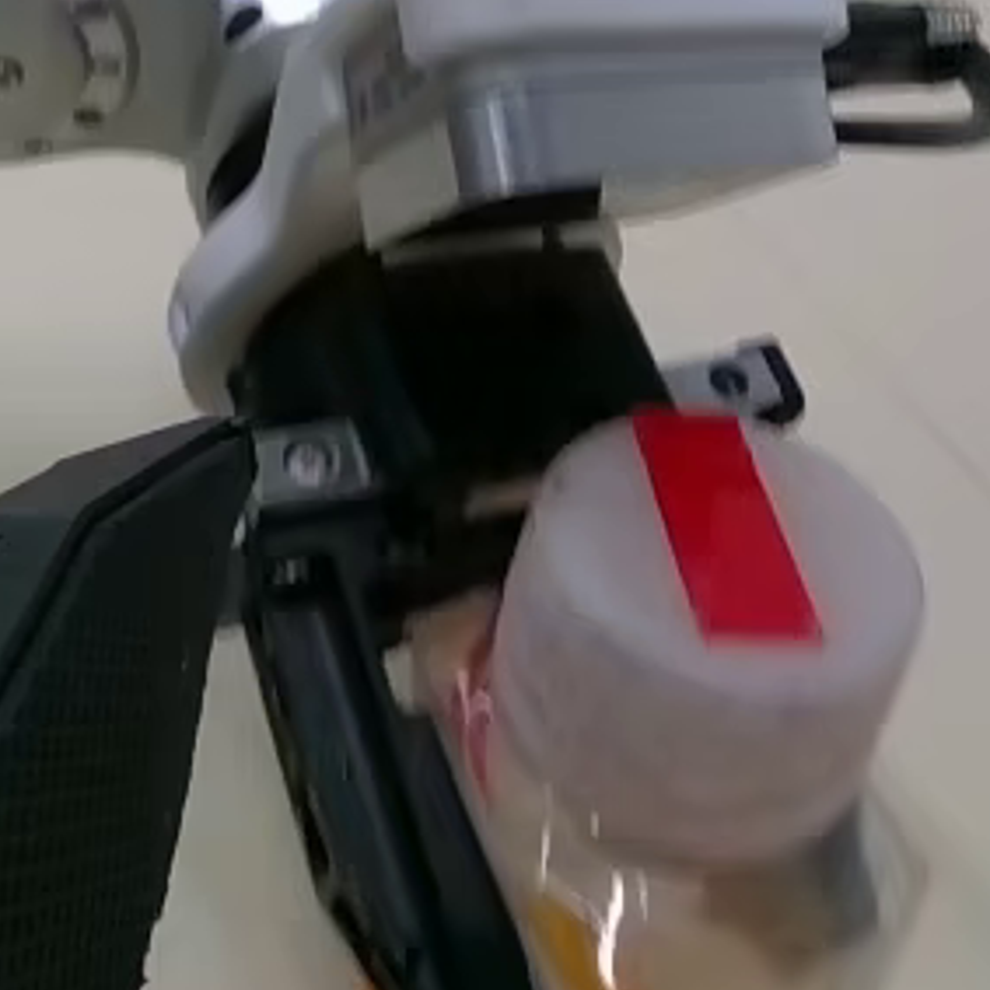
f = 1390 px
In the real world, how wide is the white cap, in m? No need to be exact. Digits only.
0.04
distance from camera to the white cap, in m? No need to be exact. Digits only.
0.12
